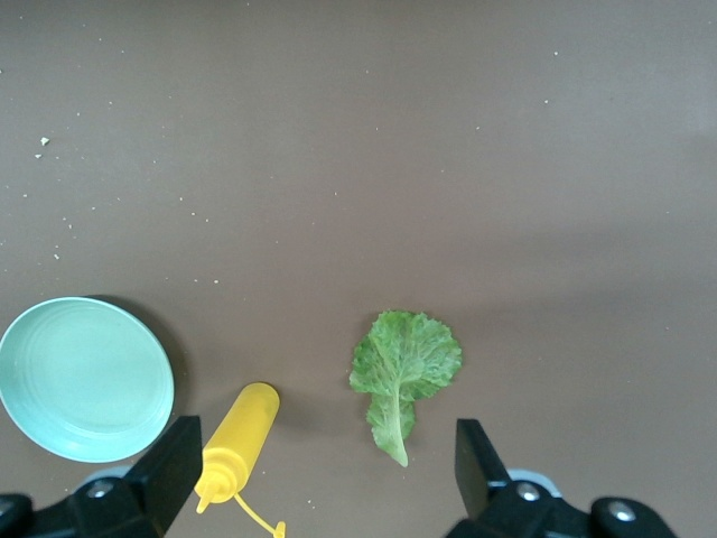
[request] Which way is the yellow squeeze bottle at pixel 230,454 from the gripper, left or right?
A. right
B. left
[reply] B
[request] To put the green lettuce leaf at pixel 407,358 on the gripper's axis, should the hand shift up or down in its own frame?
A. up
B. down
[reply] B
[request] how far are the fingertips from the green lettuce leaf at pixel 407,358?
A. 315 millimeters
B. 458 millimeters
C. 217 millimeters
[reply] A
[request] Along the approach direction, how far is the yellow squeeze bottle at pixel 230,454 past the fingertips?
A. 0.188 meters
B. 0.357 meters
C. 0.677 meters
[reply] A
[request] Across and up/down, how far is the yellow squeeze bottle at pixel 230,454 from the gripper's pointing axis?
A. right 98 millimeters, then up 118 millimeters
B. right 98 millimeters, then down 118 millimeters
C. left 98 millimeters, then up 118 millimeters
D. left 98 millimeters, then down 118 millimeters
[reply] D
